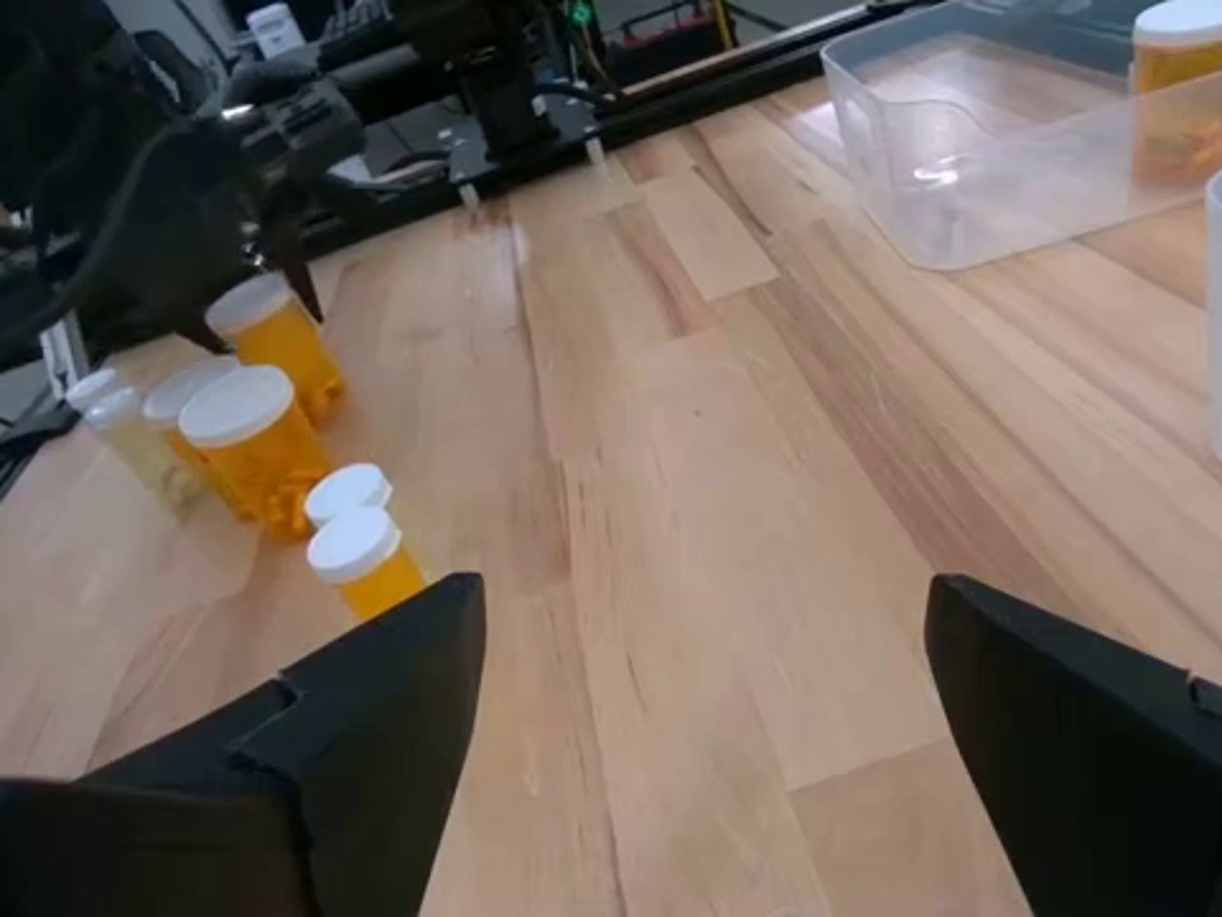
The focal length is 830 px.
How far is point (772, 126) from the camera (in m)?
0.610
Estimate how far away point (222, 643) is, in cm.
32.1
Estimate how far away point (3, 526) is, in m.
0.462
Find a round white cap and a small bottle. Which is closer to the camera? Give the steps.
Round white cap: at (245, 398), depth ≈ 33.0 cm
Small bottle: at (365, 564), depth ≈ 24.0 cm
Comparison: 24.0 < 33.0
Answer: small bottle
